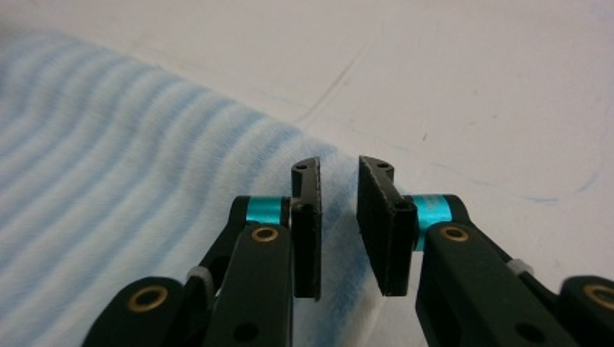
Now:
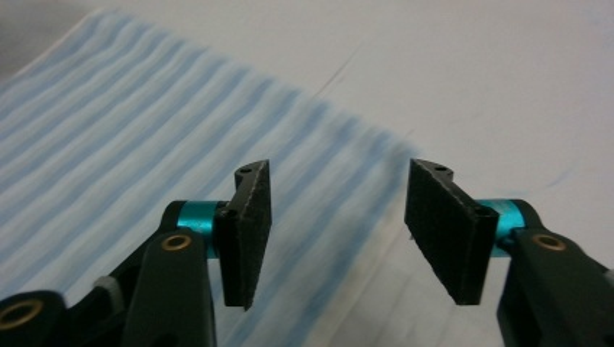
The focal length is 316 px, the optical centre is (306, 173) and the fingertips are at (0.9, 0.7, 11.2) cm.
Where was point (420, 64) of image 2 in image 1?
[427, 65]
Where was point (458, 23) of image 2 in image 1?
[462, 22]
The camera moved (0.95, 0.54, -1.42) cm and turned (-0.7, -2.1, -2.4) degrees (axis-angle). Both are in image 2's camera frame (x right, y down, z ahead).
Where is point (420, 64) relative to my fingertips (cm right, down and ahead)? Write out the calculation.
Match in image 1: (427, 65)
Lens distortion: small
Without the rotation = (427, 65) rotated by (0.7, 2.1, 2.4) degrees = (446, 65)
Shift in x = 446 - 420 = 26 px
Pixels from centre = 446 - 306 = 140 px
Depth = (focal length * move right - pixels from centre * move ahead) / shift = (316 * 0.95 - 140 * (-1.42)) / 26 = (300.2 - (-198.8)) / 26 = 499 / 26 = 19.2 cm
Right of the camera = (x - centre x) * depth / focal length = (420 - 306) * 19.2 / 316 = 6.9 cm
Down from the camera = (y - centre y) * depth / focal length = (64 - 173) * 19.2 / 316 = -6.6 cm
Offset = (right, down, depth) - fingertips = (6.9, -6.6, 19.2) - (0.9, 0.7, 11.2) = (6.0, -7.3, 8.0) cm
Would the fingertips close on that exact spot? no
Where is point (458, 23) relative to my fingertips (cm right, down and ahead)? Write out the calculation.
Match in image 1: (462, 22)
Lens distortion: small
Without the rotation = (462, 22) rotated by (0.7, 2.1, 2.4) degrees = (484, 21)
Shift in x = 484 - 458 = 26 px
Pixels from centre = 484 - 306 = 178 px
Depth = (focal length * move right - pixels from centre * move ahead) / shift = (316 * 0.95 - 178 * (-1.42)) / 26 = (300.2 - (-252.76)) / 26 = 552.96 / 26 = 21.3 cm
Right of the camera = (x - centre x) * depth / focal length = (458 - 306) * 21.3 / 316 = 10.2 cm
Down from the camera = (y - centre y) * depth / focal length = (23 - 173) * 21.3 / 316 = -10.1 cm
Offset = (right, down, depth) - fingertips = (10.2, -10.1, 21.3) - (0.9, 0.7, 11.2) = (9.3, -10.8, 10.1) cm
Would the fingertips close on that exact spot? no
